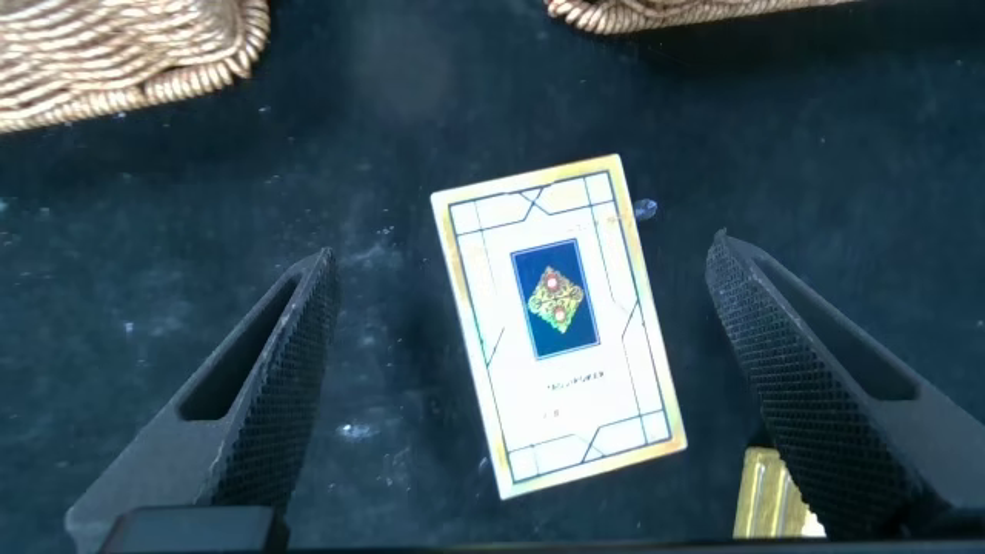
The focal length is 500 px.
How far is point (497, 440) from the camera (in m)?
0.152
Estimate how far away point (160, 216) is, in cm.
15.6
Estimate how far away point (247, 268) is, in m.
0.156
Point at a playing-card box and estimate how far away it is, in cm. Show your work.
Pixel: (557, 320)
Endpoints: (525, 174), (594, 474)
Size in pixels = sqrt((594 - 525)^2 + (474 - 174)^2) = 308 px
Real size: about 9.7 cm
Depth = focal length * real size / size in pixels = 500 * 9.7 / 308 = 15.7 cm
